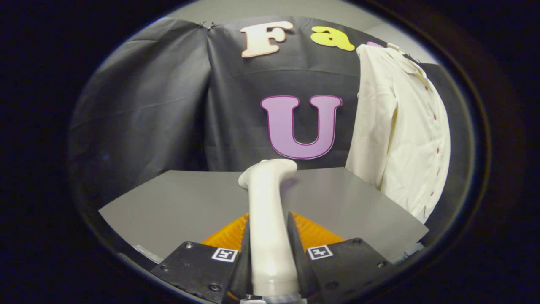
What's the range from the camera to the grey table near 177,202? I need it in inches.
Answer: 6.7in
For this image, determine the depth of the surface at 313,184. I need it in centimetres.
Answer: 24.0cm
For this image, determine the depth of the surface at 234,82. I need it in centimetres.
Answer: 48.2cm
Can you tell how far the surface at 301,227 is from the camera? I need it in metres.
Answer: 0.104m
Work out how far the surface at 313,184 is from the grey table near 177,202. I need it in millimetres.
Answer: 238mm
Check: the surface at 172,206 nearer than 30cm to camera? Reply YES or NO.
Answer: YES
